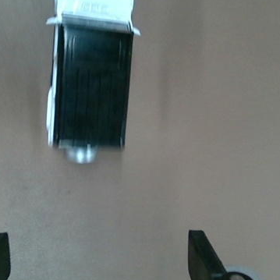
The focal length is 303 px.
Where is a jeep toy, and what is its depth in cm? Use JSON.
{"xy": [92, 93], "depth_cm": 17.0}
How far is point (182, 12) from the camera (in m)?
0.225
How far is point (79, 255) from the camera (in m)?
0.236
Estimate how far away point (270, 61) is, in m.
0.244
